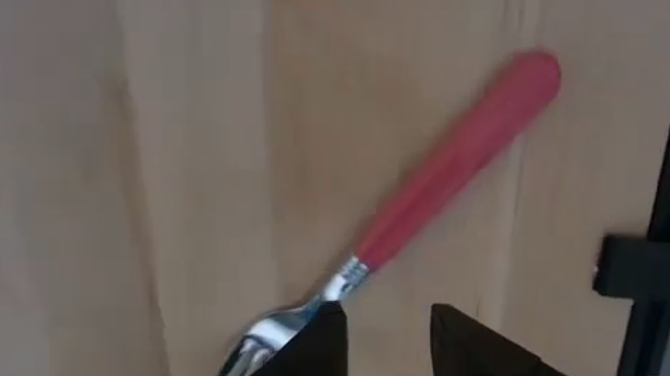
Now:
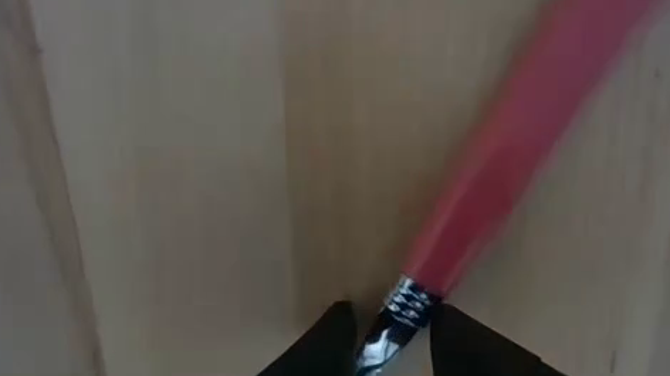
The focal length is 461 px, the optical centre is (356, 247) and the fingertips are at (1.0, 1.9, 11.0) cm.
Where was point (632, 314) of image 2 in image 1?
[490, 284]
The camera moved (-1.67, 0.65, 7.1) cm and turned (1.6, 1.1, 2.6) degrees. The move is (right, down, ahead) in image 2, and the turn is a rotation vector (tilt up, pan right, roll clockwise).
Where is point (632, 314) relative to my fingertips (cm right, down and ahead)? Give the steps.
Same point in image 1: (490, 284)
Lens distortion: small
Without the rotation = (490, 284) rotated by (-1.6, -1.1, -2.6) degrees = (483, 291)
Parallax in x = 483 - 632 = -149 px
Pixels from centre = 483 - 356 = 127 px
Depth = (focal length * move right - pixels from centre * move ahead) / parallax = (461 * (-1.67) - 127 * 7.1) / (-149) = (-769.87 - 901.7) / (-149) = -1671.57 / (-149) = 11.2 cm
Right of the camera = (x - centre x) * depth / focal length = (632 - 356) * 11.2 / 461 = 6.7 cm
Down from the camera = (y - centre y) * depth / focal length = (314 - 247) * 11.2 / 461 = 1.6 cm
From the fingertips = (right, down, depth) - fingertips = (6.7, 1.6, 11.2) - (1.0, 1.9, 11.0) = (5.7, -0.3, 0.2) cm
Between the fingers? no
